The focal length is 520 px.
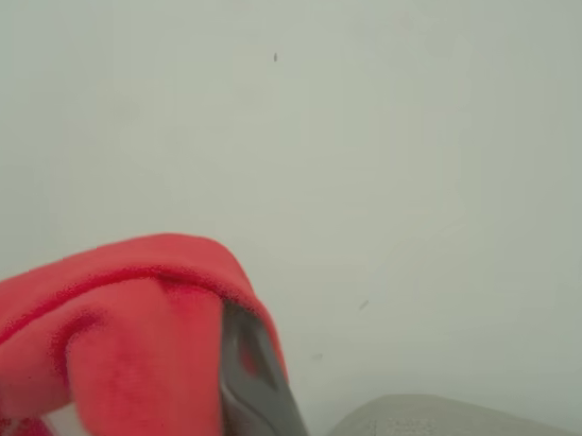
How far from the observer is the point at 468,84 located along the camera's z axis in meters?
0.551

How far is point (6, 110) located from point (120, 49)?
0.175 metres

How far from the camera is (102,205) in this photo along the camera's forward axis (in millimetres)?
645

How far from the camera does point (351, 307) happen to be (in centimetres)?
63.2

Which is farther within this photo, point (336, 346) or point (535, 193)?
point (336, 346)

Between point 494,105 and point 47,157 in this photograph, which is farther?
point 47,157

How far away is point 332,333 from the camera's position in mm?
644

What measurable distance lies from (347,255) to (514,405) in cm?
27.9

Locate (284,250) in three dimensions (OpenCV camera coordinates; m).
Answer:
(-0.009, 0.040, 0.625)

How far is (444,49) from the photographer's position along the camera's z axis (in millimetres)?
546

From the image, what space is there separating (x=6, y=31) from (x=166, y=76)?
20.4 cm

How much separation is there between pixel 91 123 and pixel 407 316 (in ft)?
1.454

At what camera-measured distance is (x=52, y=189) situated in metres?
0.650

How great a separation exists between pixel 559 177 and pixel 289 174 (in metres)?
0.275

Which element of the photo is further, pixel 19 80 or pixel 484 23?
pixel 19 80

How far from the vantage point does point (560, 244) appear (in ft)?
1.891

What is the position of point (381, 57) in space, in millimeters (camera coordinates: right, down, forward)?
(88, -158, 556)

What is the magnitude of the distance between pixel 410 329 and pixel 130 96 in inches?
16.90

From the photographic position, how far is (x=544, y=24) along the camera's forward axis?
52.9cm

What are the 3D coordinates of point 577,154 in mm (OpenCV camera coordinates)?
(281, -61, 553)

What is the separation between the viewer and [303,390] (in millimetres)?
671
